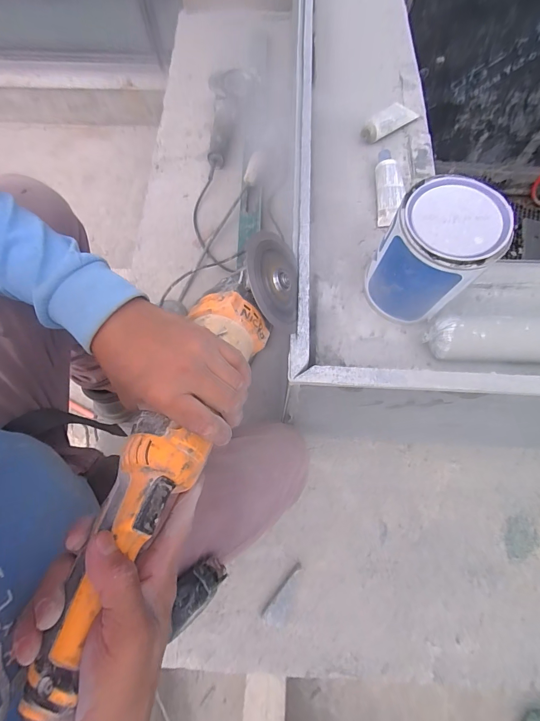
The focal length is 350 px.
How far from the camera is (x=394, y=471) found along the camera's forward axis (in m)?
0.751

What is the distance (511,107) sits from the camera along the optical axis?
1519 mm

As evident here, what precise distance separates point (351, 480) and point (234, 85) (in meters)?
1.137

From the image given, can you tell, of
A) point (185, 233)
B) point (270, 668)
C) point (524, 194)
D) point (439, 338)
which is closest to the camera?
point (439, 338)

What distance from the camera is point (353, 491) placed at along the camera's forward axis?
2.411ft

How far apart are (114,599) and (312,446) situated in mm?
595

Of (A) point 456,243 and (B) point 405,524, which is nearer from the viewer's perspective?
(A) point 456,243

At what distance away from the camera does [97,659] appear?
18.4cm

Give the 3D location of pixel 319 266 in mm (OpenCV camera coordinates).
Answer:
(63, -121, 448)

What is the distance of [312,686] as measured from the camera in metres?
1.239

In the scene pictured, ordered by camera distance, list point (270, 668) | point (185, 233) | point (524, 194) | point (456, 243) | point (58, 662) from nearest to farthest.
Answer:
point (58, 662)
point (456, 243)
point (270, 668)
point (185, 233)
point (524, 194)

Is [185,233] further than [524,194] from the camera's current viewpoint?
No

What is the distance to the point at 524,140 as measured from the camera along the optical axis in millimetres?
1681

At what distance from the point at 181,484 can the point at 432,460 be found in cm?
66.6

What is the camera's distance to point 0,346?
38.0 centimetres

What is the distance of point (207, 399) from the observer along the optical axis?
0.265 meters

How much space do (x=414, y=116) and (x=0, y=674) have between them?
2.433ft

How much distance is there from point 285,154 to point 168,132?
0.423 metres

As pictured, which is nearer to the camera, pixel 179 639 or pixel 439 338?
pixel 439 338

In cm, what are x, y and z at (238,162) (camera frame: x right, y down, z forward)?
(-9.5, -59.3, 104.2)

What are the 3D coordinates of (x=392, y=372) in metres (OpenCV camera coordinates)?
(0.125, 0.012, 0.356)

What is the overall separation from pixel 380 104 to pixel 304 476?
59.1 centimetres

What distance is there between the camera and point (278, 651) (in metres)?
0.641
